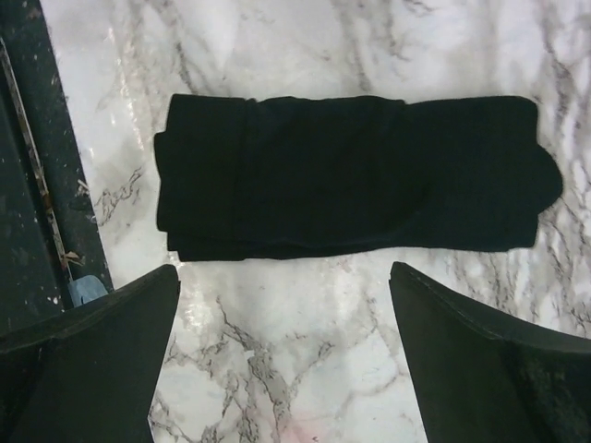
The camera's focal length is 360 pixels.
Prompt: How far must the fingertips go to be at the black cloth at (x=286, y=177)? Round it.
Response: about 0.06 metres

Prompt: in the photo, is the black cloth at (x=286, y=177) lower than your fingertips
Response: no

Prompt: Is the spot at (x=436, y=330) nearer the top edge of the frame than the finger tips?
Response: no

